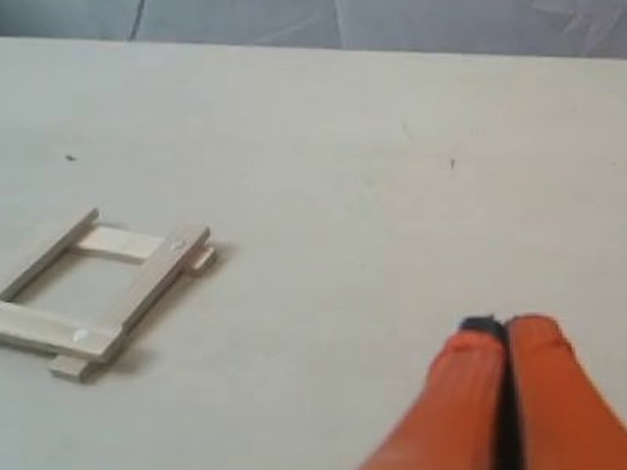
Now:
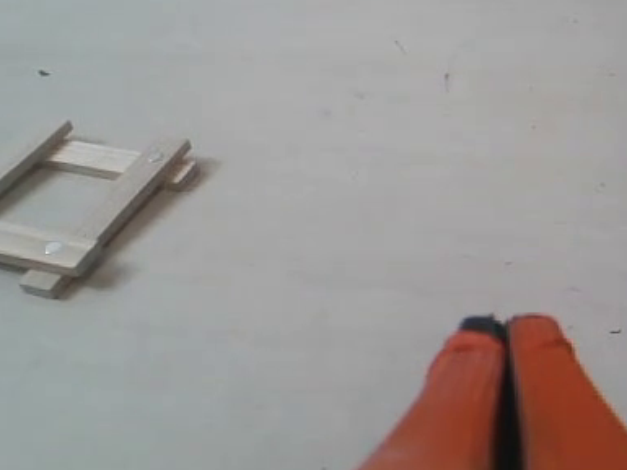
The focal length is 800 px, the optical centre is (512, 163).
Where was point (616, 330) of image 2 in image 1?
hidden
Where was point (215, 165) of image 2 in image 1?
[233, 250]
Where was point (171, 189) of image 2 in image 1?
[192, 275]
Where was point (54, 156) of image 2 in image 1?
[82, 242]
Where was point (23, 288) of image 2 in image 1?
[52, 373]
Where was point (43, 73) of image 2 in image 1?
[70, 159]
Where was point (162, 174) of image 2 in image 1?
[183, 261]
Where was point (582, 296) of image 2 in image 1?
hidden
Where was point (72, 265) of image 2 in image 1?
[98, 352]
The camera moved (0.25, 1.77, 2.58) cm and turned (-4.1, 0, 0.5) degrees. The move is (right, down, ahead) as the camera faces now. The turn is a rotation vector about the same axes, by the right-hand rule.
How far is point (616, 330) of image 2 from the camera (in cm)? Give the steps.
In image 1: hidden, so can't triangulate
Depth: about 35.0 cm
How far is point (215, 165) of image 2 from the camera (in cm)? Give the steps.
In image 1: (233, 250)
Lens distortion: small
Corrected for the turn = (233, 250) rotated by (4.1, 0, -0.5) degrees = (235, 195)
Parallax in y = 195 - 165 = 30 px
Pixels from centre = 195 - 163 = 32 px
Depth = (focal length * move down - pixels from centre * move ahead) / parallax = (800 * 1.77 - 32 * 2.58) / 30 = (1416 - 82.56) / 30 = 1333.44 / 30 = 44.4 cm
